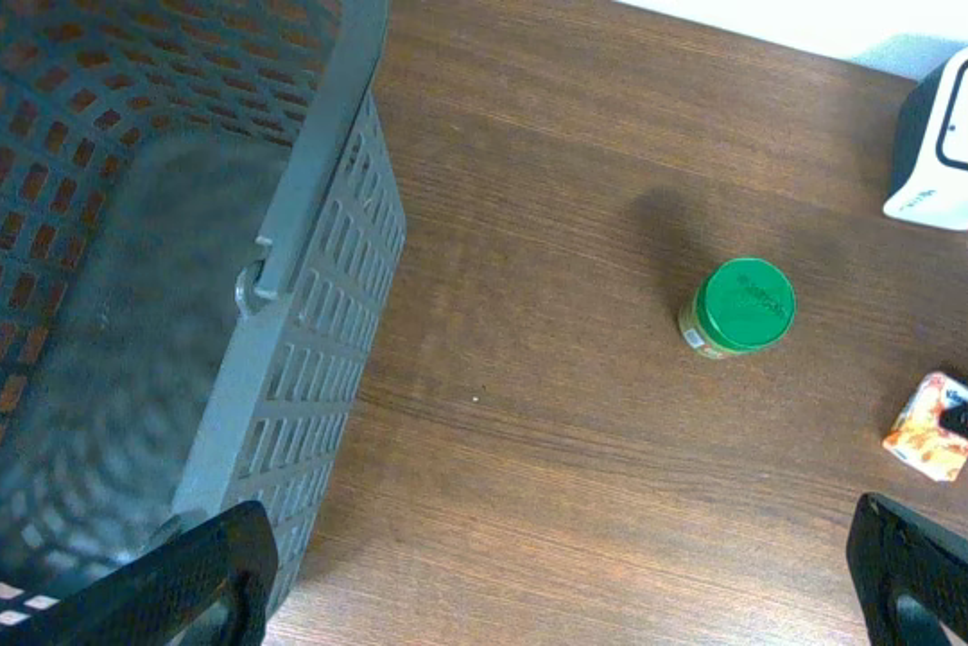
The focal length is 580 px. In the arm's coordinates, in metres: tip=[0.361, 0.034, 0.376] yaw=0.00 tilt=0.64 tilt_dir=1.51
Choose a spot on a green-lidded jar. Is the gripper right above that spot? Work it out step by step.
Green-lidded jar: pixel (737, 314)
Going straight down, the gripper lands at: (541, 453)
Offset right in the image ≈ 0.138 m
Offset up in the image ≈ 0.101 m
Image right, in the arm's axes = (cos(yaw), sin(yaw)) = (cos(0.00), sin(0.00)) = (1.000, 0.000)
Image up, in the arm's axes = (-sin(yaw), cos(yaw)) = (0.000, 1.000)
Move = offset right × image right + offset up × image up = 0.138 × (1.000, 0.000) + 0.101 × (0.000, 1.000) = (0.138, 0.101) m
Goal = tip + move = (0.361, 0.034) + (0.138, 0.101) = (0.499, 0.135) m
Distance to move = √(0.138² + 0.101²) = 0.171 m
Lined up (within 0.02 m)? 0.171 ≥ 0.02, so no
